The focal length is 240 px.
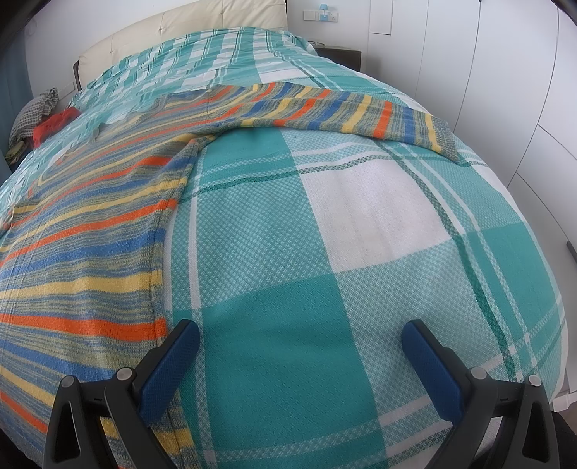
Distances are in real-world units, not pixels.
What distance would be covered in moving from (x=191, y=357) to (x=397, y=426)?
0.093 metres

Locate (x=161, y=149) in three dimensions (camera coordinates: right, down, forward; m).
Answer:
(-0.128, -0.087, 0.204)

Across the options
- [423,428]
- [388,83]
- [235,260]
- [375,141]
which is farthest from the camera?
[388,83]

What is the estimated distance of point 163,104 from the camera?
319 mm

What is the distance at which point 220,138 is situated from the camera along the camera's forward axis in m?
0.212

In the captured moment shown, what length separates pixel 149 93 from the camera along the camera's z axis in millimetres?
416

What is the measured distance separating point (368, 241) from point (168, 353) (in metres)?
0.108

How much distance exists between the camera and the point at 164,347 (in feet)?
0.247

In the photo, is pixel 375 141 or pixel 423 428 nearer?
pixel 423 428

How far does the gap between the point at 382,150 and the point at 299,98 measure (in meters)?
0.128

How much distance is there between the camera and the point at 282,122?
0.211m

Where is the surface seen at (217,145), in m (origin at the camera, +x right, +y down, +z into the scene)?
(-0.066, -0.082, 0.202)

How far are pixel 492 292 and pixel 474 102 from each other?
1.029 metres

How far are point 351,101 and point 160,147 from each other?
0.720ft

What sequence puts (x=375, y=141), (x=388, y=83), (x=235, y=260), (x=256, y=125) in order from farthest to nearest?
1. (x=388, y=83)
2. (x=256, y=125)
3. (x=375, y=141)
4. (x=235, y=260)

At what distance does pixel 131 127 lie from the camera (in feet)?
0.940

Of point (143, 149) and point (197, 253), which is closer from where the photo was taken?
point (197, 253)

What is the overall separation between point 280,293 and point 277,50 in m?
1.187

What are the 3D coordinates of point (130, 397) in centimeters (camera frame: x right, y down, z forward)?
(-4.9, 4.7, 4.7)

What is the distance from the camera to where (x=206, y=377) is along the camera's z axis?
84 mm

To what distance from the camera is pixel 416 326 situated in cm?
8.3

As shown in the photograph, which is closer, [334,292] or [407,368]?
[407,368]

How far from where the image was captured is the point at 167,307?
4.05 inches
